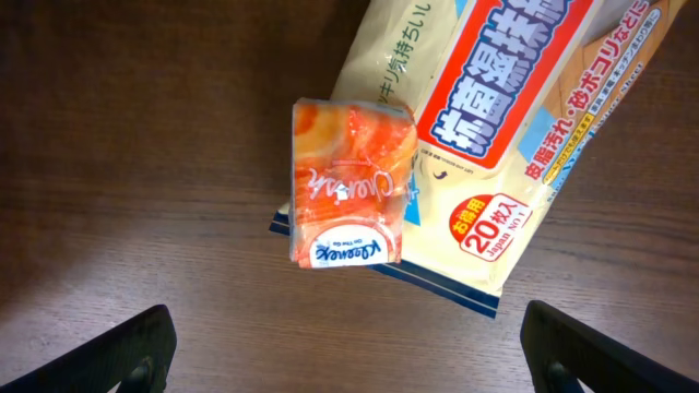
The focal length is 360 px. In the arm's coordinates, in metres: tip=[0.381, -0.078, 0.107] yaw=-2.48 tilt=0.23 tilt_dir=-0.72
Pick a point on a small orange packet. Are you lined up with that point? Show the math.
Small orange packet: pixel (355, 137)
Going straight down, the gripper lands at: (354, 239)
Error right in the image ~ -0.001 m
Error up in the image ~ 0.045 m
Image right, in the arm's axes = (cos(yaw), sin(yaw)) = (cos(-2.48), sin(-2.48)) = (-0.789, -0.614)
Image up, in the arm's axes = (-sin(yaw), cos(yaw)) = (0.614, -0.789)
Move = error right * image right + error up * image up = -0.001 * (-0.789, -0.614) + 0.045 * (0.614, -0.789) = (0.028, -0.035) m
Goal = tip + move = (0.381, -0.078) + (0.028, -0.035) = (0.409, -0.113) m
Distance to move = sqrt(0.028**2 + (-0.035)**2) = 0.045 m
Lined up (within 0.02 m)? 0.045 >= 0.02, so no
